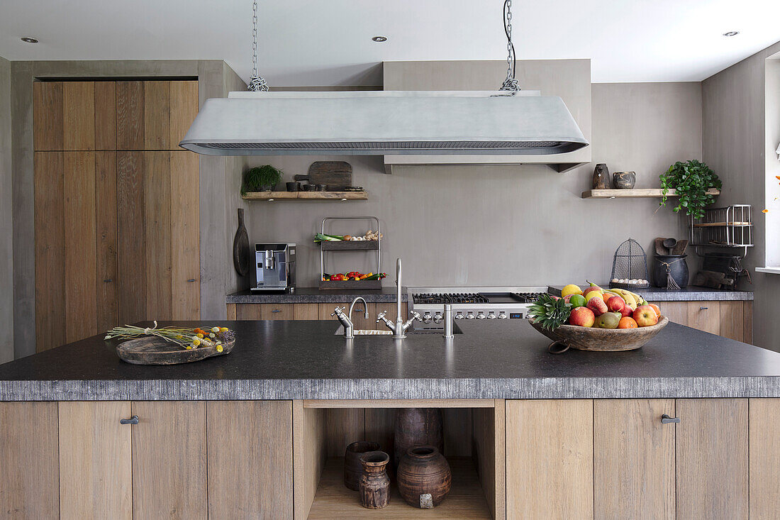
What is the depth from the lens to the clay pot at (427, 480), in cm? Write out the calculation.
Opposite edges: (424, 445), (424, 508)
True size parallel to the image plane ≈ 20.9 cm
Size in pixels = 508 − 445 = 63 px
Focal length ≈ 530 px
Distance = focal length × true size ÷ size in pixels = 530 × 20.9 ÷ 63 = 175.8 cm
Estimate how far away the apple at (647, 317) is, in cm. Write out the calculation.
Opposite edges: (633, 316), (658, 316)
True size parallel to the image plane ≈ 9.3 cm
Size in pixels = 658 − 633 = 25 px
Distance = focal length × true size ÷ size in pixels = 530 × 9.3 ÷ 25 = 197.2 cm
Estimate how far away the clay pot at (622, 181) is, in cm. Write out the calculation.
Opposite edges: (612, 180), (635, 180)
True size parallel to the image plane ≈ 18.8 cm
Size in pixels = 635 − 612 = 23 px
Distance = focal length × true size ÷ size in pixels = 530 × 18.8 ÷ 23 = 433.2 cm
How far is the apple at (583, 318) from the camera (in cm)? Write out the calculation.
Opposite edges: (568, 317), (595, 317)
True size parallel to the image plane ≈ 9.4 cm
Size in pixels = 595 − 568 = 27 px
Distance = focal length × true size ÷ size in pixels = 530 × 9.4 ÷ 27 = 184.5 cm
